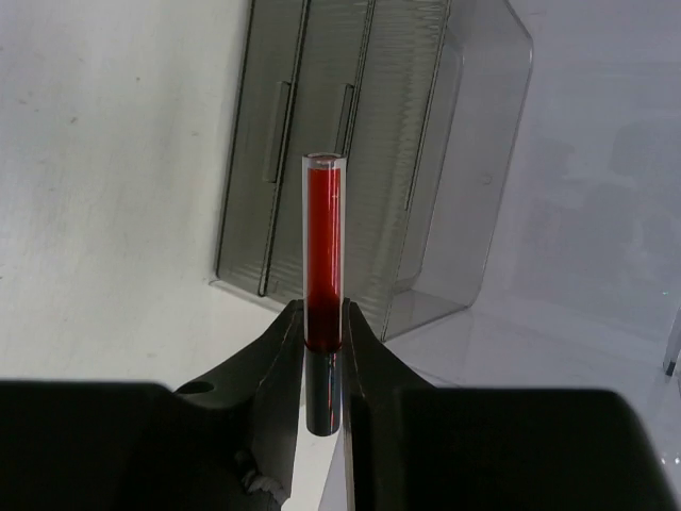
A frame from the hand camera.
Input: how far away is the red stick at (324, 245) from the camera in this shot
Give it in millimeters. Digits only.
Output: 129
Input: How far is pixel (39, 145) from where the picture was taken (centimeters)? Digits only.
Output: 22.0
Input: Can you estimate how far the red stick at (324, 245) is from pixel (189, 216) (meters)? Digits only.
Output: 0.213
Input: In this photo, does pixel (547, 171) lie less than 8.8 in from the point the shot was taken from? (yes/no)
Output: No.
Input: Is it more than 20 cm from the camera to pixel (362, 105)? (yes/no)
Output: Yes.
